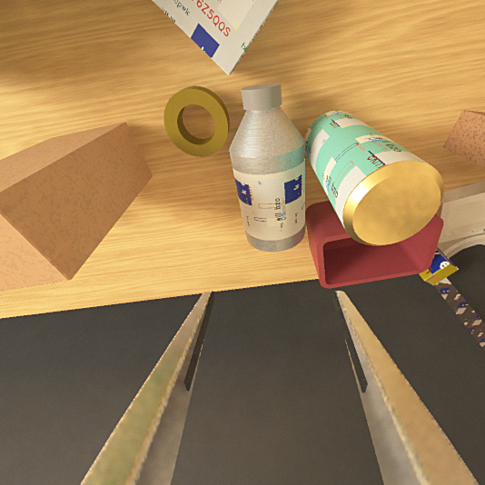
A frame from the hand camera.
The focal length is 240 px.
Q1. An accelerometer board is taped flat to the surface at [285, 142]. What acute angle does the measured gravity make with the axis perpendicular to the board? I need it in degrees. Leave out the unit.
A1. 46

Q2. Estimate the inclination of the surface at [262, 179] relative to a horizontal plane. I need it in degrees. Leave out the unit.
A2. 13

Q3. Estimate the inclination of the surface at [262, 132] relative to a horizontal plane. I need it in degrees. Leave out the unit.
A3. 36

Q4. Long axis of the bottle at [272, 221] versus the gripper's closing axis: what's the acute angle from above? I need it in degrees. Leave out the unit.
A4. 86

